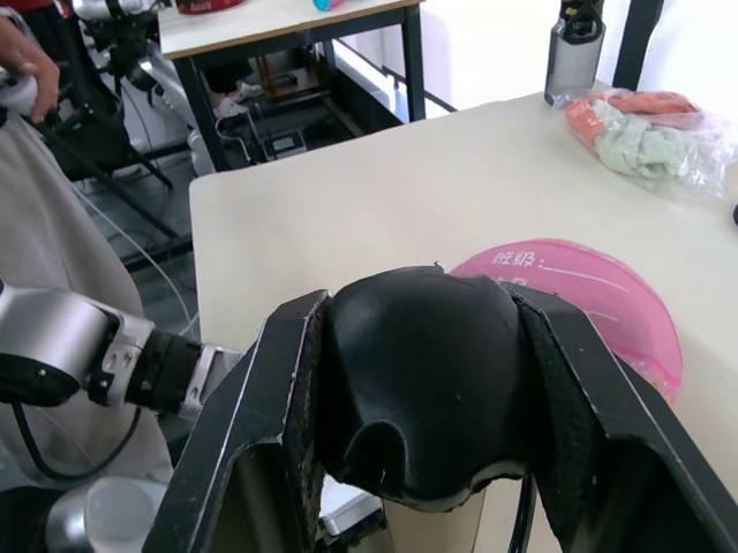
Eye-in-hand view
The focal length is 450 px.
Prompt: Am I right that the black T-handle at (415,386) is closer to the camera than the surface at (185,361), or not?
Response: yes

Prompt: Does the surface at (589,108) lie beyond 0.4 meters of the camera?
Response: yes

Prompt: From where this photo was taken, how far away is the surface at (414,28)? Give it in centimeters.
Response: 141.9 centimeters

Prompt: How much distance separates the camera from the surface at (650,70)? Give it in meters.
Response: 0.892 meters

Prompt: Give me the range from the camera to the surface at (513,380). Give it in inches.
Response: 2.8 inches

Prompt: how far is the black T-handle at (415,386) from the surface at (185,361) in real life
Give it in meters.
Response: 0.313 meters

